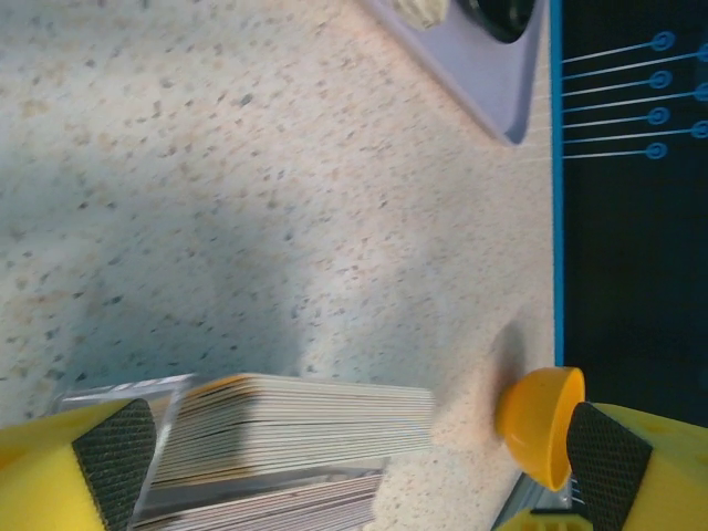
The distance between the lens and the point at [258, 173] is 18.4 centimetres.
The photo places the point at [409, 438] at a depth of 14.6 centimetres.
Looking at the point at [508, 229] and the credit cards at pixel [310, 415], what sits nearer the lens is the credit cards at pixel [310, 415].
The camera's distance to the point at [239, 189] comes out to 17.8 centimetres.
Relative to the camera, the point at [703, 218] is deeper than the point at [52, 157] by 34.0 centimetres.
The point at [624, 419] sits 7.8 centimetres from the camera.
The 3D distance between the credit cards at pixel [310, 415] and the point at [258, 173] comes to 10.9 centimetres.
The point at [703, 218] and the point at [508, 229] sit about 24.9 centimetres from each other.
